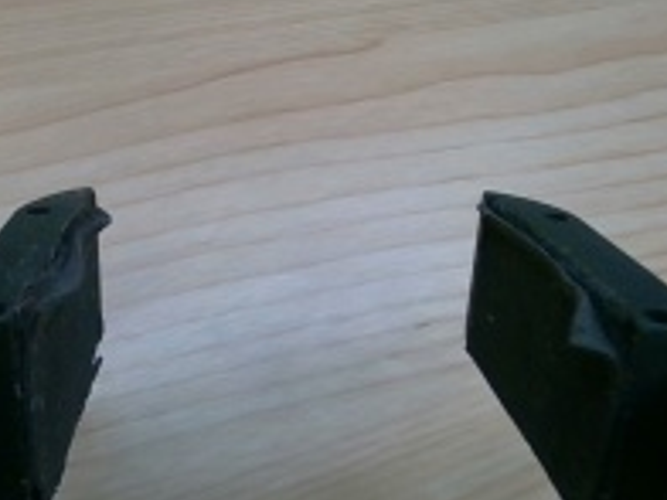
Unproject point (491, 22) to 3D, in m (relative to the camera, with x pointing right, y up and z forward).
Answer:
(0.041, 0.060, 0.199)

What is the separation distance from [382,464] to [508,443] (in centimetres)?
2.3

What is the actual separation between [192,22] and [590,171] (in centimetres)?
9.8

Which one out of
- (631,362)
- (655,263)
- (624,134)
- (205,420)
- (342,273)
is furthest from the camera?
(624,134)

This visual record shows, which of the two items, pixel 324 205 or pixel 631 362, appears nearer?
pixel 631 362

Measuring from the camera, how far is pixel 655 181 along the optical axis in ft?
0.592

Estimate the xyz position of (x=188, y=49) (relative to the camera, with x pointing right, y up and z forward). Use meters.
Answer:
(-0.033, 0.046, 0.165)

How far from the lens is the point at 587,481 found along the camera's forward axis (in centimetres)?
7.8

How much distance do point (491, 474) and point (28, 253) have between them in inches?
3.47

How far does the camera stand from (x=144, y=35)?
164 mm

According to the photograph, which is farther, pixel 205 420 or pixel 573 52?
pixel 573 52

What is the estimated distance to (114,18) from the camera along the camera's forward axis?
164 millimetres

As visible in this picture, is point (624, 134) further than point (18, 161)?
Yes

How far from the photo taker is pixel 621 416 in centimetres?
7.3

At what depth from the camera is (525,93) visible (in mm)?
186

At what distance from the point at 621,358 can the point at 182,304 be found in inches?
3.08

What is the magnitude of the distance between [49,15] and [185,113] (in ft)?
0.137

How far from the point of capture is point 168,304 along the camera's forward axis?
0.426 ft

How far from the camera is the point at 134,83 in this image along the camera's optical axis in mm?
155

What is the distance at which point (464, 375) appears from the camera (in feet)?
0.457

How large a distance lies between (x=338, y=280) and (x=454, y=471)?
0.127ft

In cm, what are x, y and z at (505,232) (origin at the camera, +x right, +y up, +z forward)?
(2.0, 0.2, 9.1)

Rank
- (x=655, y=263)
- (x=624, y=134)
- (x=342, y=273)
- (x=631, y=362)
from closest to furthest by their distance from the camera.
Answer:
(x=631, y=362), (x=342, y=273), (x=655, y=263), (x=624, y=134)
